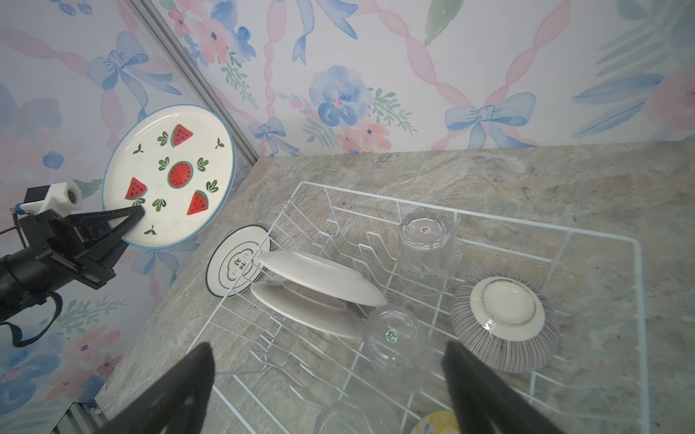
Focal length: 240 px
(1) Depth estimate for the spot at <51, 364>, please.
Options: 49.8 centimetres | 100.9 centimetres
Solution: 49.8 centimetres
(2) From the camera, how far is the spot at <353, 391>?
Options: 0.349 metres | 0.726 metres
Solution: 0.349 metres
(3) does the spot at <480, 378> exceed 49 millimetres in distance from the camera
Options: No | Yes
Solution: Yes
